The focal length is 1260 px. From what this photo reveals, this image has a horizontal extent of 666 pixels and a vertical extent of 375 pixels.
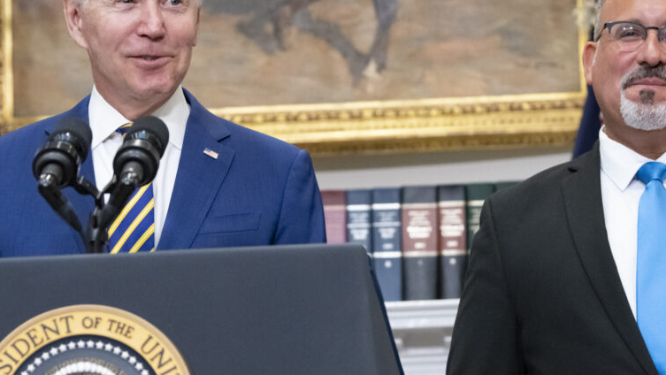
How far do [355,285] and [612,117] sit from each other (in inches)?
60.1

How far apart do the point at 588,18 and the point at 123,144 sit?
3.31 metres

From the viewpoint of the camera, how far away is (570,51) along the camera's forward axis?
4.86 m

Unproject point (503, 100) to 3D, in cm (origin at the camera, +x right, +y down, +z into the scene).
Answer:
(66, -33, 482)

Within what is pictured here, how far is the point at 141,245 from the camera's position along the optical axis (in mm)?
2121

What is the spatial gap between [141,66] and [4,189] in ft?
1.10

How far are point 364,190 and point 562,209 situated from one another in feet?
6.13

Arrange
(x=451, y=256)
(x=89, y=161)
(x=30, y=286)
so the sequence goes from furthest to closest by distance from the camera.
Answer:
1. (x=451, y=256)
2. (x=89, y=161)
3. (x=30, y=286)

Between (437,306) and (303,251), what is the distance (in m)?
3.00

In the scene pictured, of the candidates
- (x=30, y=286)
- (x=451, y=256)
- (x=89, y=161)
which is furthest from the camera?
(x=451, y=256)

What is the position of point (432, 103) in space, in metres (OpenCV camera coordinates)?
(0.39, -0.33, 4.85)

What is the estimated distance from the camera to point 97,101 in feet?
7.94

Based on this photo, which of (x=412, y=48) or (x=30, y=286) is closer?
(x=30, y=286)

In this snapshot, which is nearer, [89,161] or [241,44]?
[89,161]

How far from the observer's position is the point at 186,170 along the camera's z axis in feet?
7.44

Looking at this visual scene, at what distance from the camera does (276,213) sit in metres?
2.32

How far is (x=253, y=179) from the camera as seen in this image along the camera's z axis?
2.34m

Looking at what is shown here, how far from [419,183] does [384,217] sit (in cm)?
41

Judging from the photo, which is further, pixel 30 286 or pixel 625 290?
pixel 625 290

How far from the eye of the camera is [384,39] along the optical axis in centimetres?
495

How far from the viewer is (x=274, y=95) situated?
4.95 metres

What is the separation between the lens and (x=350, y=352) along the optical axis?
1.46m

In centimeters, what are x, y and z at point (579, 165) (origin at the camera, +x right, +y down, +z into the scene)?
(56, -5, 286)
